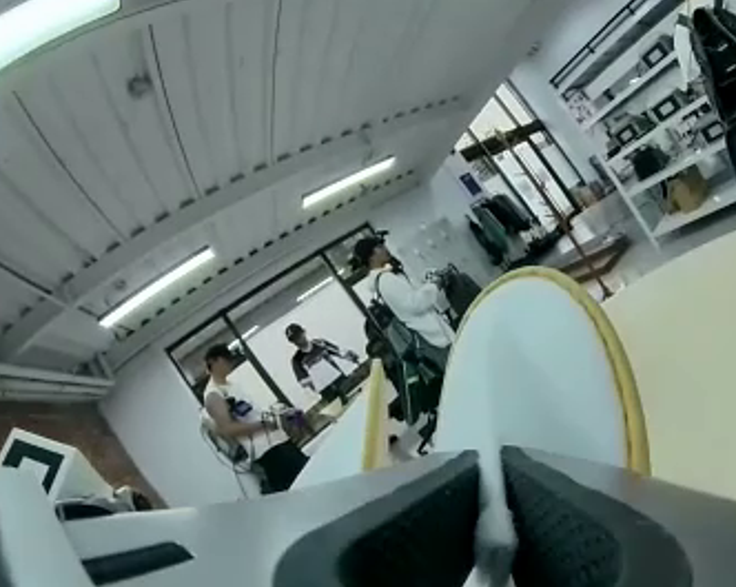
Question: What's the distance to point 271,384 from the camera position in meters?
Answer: 4.69 meters

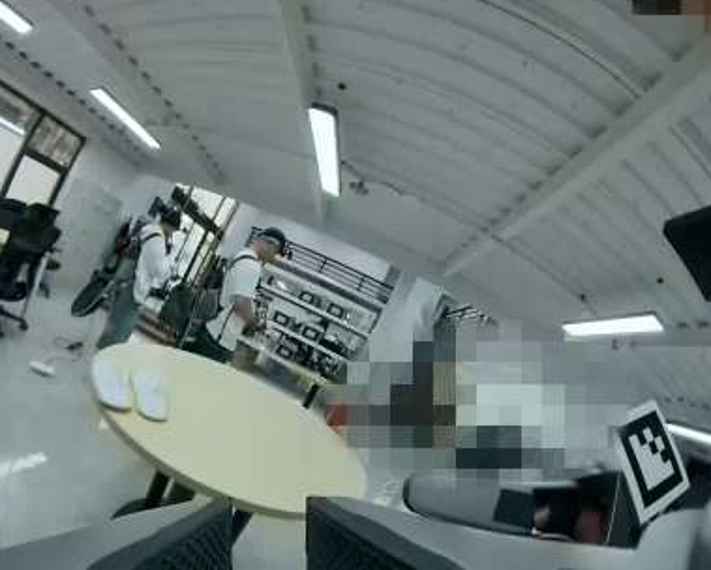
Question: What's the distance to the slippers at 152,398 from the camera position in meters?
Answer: 0.53 meters

